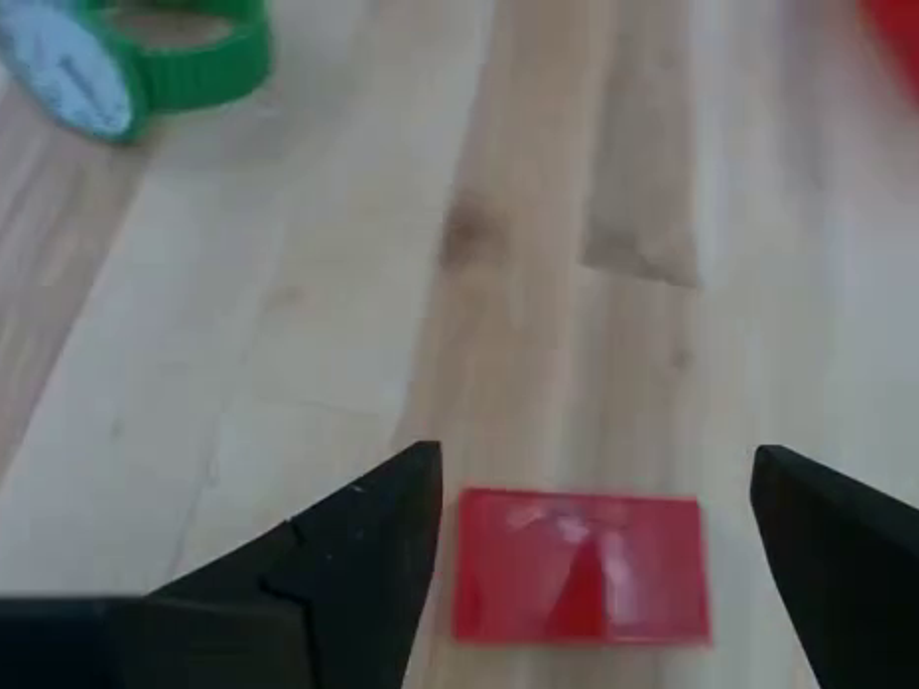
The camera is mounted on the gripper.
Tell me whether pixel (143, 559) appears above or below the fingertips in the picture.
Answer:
below
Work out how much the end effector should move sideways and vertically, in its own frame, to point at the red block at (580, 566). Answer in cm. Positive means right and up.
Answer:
(-0.1, -4.5)
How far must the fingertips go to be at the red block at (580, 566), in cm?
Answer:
5.4
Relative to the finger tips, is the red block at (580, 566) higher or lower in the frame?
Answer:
lower
